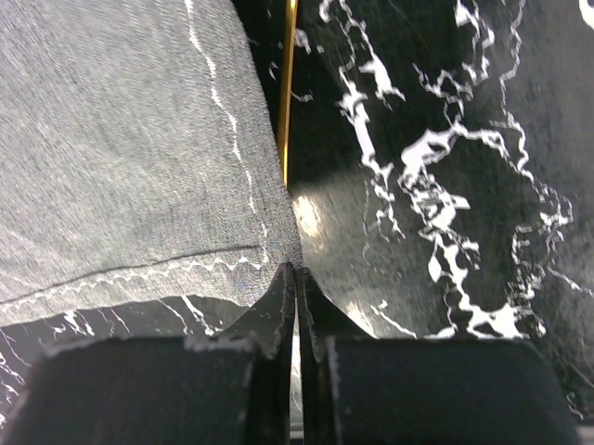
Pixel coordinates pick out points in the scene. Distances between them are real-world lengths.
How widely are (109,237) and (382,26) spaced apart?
0.686ft

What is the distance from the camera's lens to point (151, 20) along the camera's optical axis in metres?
0.163

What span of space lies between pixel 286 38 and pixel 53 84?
13.2 centimetres

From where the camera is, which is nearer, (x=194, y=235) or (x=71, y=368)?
(x=71, y=368)

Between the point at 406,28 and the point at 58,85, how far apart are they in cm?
17.8

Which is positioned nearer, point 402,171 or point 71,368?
point 71,368

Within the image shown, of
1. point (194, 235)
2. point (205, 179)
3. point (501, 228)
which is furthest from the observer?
point (194, 235)

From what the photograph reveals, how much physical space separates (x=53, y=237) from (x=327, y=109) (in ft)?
0.720

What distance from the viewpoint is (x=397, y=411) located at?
3.1 cm

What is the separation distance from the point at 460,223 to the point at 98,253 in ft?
0.775

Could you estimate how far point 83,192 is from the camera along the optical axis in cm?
22.8

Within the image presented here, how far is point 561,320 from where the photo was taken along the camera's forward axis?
0.198 metres

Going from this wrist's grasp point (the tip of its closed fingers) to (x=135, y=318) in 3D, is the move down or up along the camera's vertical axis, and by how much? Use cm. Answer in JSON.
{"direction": "down", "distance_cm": 5.4}

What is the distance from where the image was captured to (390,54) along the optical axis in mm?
149

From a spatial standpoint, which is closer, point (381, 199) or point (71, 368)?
point (71, 368)

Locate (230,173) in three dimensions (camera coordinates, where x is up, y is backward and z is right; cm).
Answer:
(2.8, -19.5, -3.8)

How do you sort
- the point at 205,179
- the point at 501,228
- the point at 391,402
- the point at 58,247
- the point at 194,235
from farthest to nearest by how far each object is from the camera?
the point at 58,247
the point at 194,235
the point at 205,179
the point at 501,228
the point at 391,402

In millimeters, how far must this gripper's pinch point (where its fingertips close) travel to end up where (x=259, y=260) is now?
76

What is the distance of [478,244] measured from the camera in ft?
0.609

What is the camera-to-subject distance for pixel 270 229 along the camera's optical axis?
0.203m

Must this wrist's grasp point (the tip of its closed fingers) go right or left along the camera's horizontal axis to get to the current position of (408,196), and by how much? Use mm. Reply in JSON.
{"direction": "right", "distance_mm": 55}

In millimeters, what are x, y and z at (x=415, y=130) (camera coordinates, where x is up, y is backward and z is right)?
(43, -163, 52)

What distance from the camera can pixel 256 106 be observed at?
171 millimetres

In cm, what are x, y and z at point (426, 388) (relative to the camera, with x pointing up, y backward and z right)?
(-1.4, -3.1, 1.1)

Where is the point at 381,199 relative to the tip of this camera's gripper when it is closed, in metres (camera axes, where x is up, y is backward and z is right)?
(0.033, -0.036, 0.043)

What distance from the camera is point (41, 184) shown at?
233 millimetres
